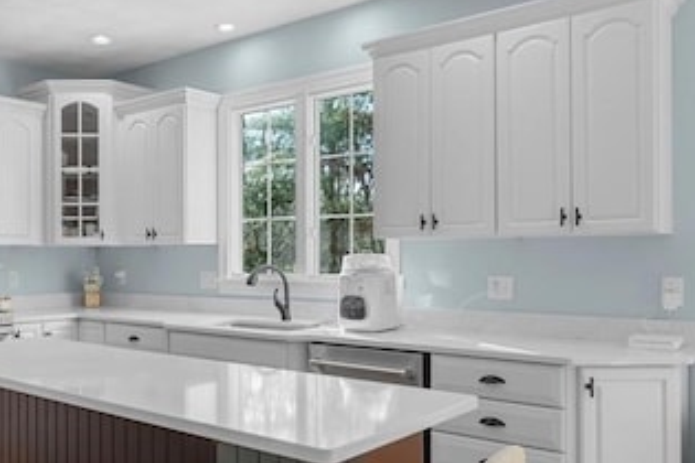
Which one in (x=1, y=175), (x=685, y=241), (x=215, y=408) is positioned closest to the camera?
(x=215, y=408)

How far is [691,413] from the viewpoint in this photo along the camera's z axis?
3312 mm

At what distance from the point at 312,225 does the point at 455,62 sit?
1317 millimetres

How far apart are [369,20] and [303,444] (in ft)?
10.4

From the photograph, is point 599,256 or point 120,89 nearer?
point 599,256

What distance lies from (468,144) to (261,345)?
137 centimetres

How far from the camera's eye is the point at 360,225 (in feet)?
14.0

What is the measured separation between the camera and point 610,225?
10.6ft

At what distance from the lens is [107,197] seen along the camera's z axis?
4.88 m

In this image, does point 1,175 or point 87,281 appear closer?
point 1,175

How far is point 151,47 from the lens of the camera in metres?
4.85

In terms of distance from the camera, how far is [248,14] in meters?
4.30

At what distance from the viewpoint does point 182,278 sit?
16.3 ft

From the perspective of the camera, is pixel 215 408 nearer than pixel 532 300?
Yes

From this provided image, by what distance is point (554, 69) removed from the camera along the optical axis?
11.0 ft

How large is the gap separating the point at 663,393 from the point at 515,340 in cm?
62

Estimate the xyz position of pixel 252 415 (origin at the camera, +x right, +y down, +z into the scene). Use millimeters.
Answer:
(-216, 418, 1665)

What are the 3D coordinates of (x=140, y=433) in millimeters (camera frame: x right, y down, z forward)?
(-512, 501, 1770)

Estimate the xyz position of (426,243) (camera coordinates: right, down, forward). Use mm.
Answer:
(384, 67, 3962)

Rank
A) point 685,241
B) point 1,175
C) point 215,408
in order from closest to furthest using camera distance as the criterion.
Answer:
point 215,408 < point 685,241 < point 1,175

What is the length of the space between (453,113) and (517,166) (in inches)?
15.2

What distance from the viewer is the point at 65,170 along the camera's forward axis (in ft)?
15.8

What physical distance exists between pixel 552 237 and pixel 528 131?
0.46 m
